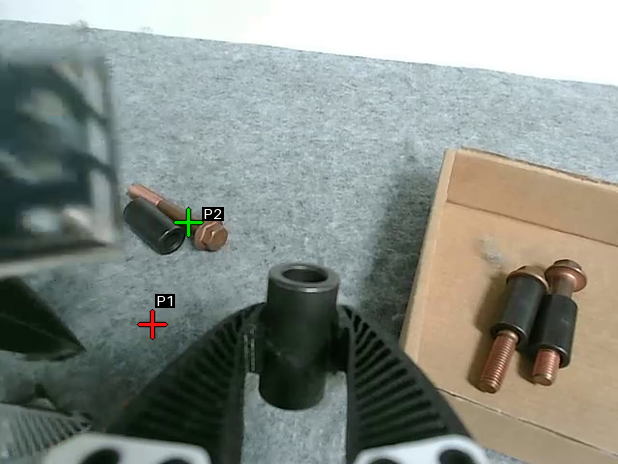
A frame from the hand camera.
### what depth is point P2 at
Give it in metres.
About 0.241m.

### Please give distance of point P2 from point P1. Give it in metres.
Roughly 0.059m in a straight line.

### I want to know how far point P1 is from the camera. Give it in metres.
Estimated at 0.208m.

